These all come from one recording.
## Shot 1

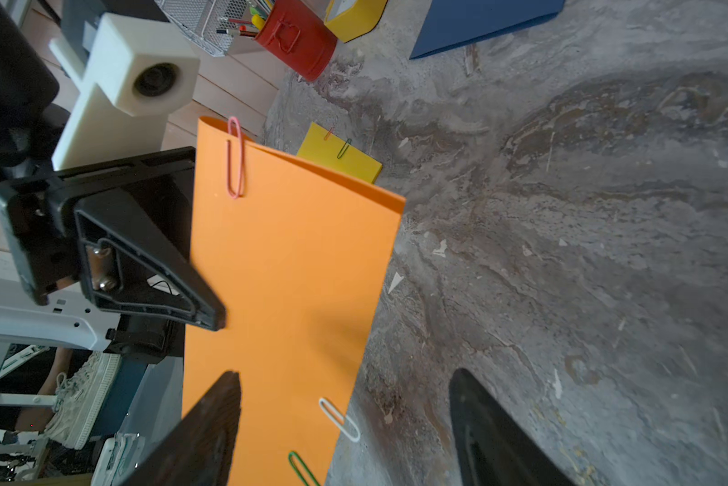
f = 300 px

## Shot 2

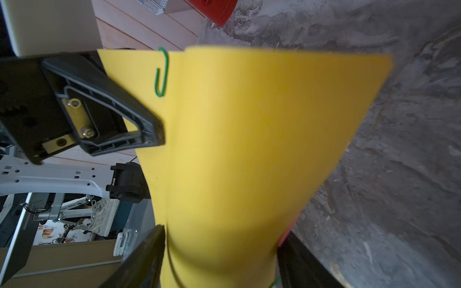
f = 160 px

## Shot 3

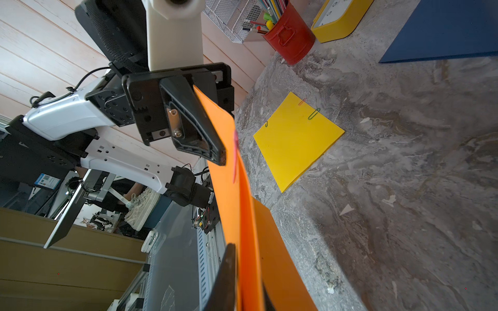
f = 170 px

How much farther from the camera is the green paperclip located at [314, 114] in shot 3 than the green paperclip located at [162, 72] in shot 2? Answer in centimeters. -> 28.7 centimeters.
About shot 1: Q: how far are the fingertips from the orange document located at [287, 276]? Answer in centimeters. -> 4.4 centimeters.
